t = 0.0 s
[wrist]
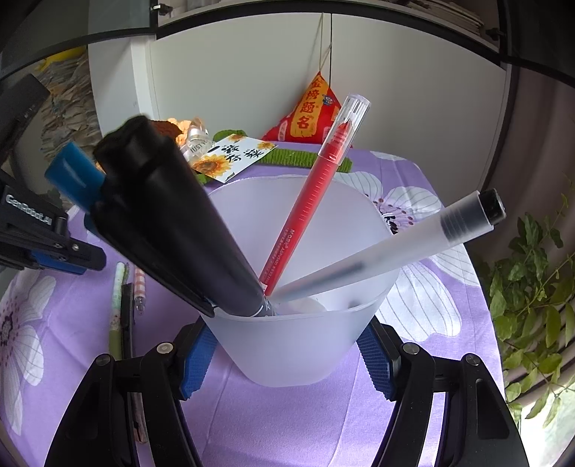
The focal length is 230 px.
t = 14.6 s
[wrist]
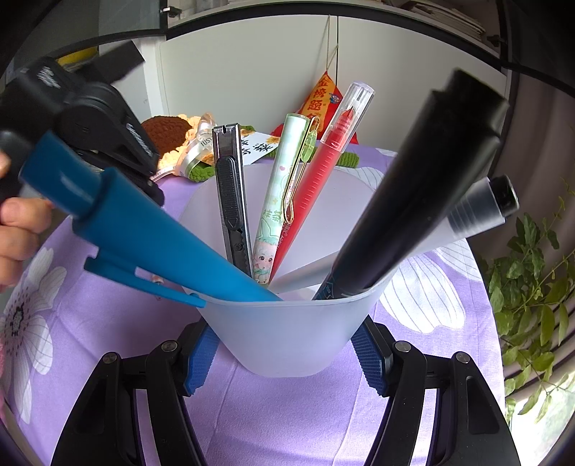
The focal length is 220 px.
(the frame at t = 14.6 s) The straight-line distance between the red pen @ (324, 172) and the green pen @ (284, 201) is 1.9 cm.
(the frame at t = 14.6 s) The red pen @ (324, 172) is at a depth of 8.3 cm.
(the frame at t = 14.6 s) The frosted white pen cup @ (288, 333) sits 6.8 cm from the camera.
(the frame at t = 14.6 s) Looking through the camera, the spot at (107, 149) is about 8.6 cm away.
